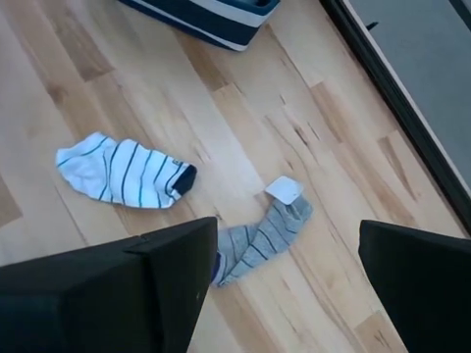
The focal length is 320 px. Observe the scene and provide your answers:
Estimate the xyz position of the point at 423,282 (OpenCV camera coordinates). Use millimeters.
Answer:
(47, 27, 76)

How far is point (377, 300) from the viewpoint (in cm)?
41.1

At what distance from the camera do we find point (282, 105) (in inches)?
17.55

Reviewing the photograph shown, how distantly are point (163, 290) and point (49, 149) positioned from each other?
39.4 cm

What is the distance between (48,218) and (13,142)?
10.1 cm

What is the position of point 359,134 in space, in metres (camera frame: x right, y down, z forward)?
(0.181, -0.062, 0.452)

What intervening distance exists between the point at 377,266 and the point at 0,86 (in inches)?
18.65

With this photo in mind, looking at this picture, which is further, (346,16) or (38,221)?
(346,16)

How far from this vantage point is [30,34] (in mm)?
424

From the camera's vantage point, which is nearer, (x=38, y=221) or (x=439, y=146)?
(x=38, y=221)

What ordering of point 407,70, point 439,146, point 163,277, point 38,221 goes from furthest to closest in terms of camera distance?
point 407,70, point 439,146, point 38,221, point 163,277

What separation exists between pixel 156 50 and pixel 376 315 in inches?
18.17

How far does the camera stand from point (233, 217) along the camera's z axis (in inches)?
16.14

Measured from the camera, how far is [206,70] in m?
0.44

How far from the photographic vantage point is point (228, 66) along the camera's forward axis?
0.45 metres

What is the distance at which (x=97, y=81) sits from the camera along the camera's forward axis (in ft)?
1.39

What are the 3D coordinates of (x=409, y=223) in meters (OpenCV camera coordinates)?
(0.249, 0.068, 0.436)

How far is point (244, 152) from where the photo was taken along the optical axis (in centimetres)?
42.7

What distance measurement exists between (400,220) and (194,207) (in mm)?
288

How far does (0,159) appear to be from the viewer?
39.1cm

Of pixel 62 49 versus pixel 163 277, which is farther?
pixel 62 49

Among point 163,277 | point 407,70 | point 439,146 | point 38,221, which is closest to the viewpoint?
point 163,277

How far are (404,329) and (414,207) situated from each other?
1.363ft
